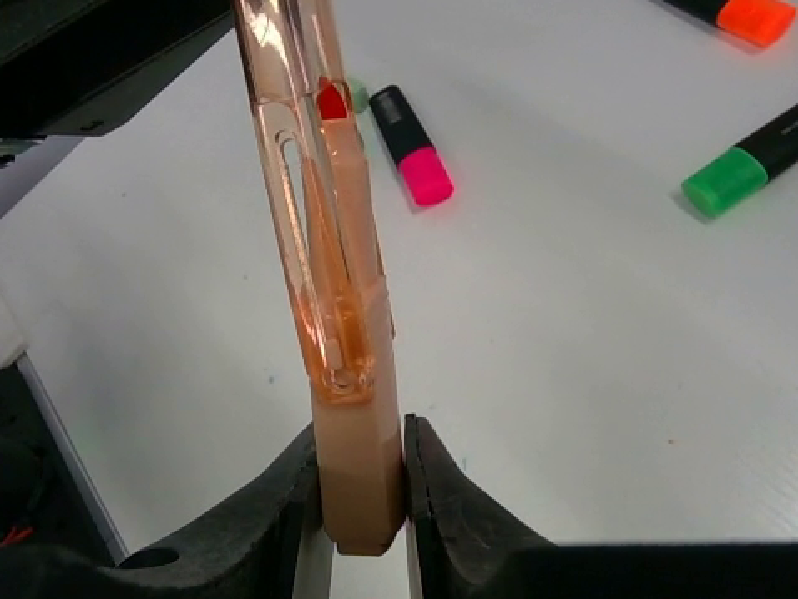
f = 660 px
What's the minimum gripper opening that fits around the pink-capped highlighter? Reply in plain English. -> 1.0 inches wide.
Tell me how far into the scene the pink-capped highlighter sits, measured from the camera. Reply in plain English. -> The depth is 16.0 inches.
